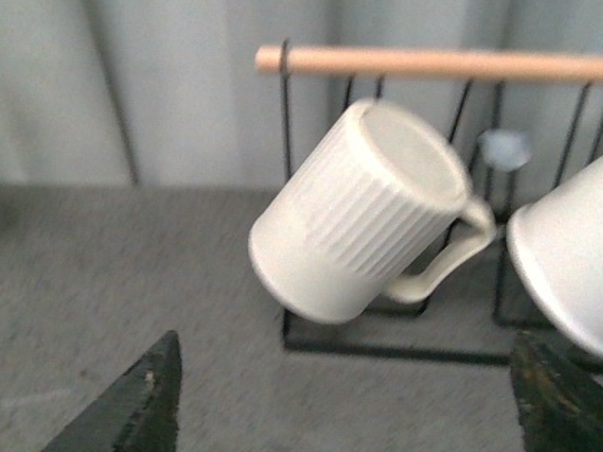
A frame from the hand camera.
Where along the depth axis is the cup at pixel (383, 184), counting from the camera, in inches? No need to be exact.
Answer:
10 in.
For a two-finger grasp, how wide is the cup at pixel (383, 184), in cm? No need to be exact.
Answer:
12 cm.
